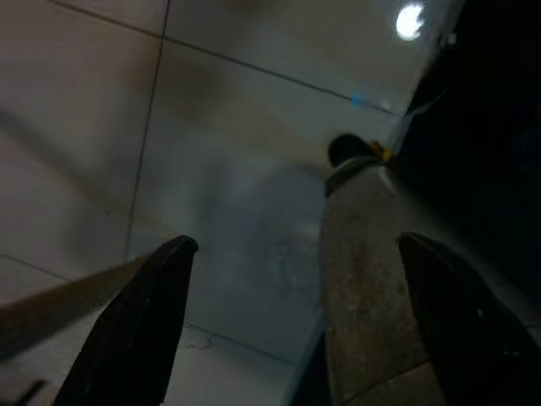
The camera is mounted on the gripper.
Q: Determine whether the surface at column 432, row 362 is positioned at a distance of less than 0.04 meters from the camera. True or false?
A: false
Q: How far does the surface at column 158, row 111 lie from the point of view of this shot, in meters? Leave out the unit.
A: 0.637
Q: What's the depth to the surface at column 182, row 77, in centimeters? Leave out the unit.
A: 60.8
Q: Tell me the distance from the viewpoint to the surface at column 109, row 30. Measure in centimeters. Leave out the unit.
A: 59.9
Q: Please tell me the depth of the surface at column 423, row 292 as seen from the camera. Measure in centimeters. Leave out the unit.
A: 9.6
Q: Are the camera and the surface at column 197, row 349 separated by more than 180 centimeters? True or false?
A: false
